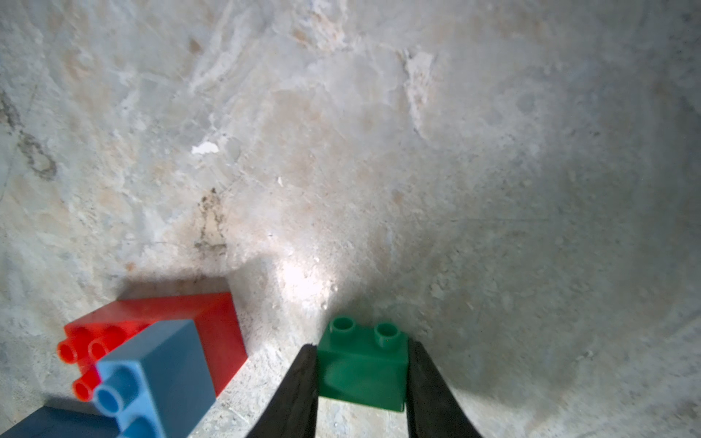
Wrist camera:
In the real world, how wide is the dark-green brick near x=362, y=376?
3.0 cm

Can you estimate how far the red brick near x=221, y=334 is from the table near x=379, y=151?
8.7 cm

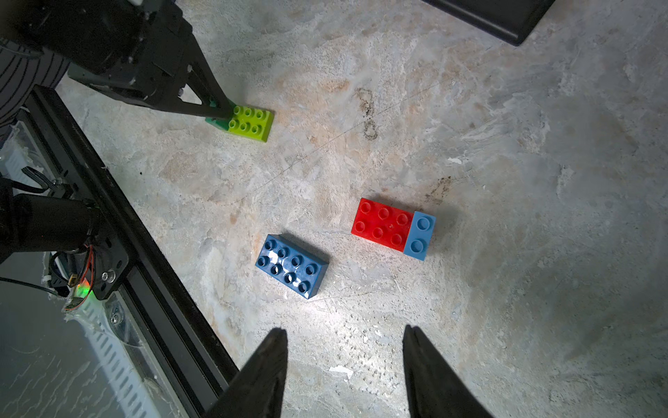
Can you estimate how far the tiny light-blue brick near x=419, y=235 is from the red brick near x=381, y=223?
3.6 cm

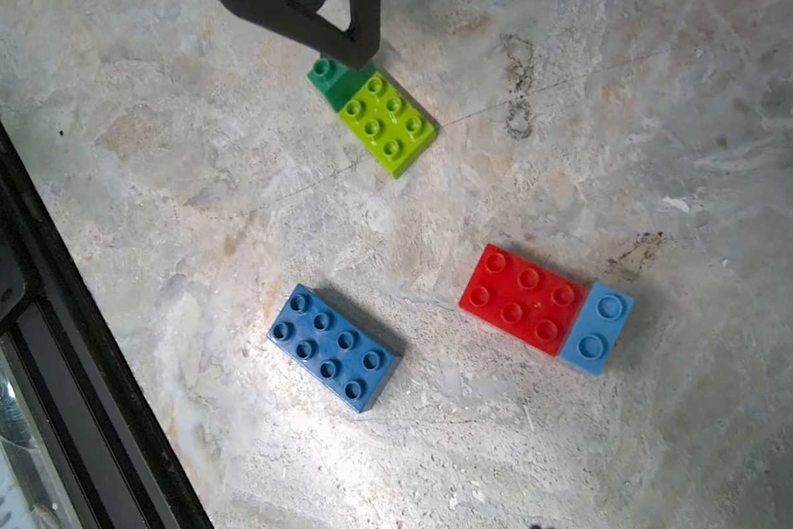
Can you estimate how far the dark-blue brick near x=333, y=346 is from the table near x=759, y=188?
19.9 cm

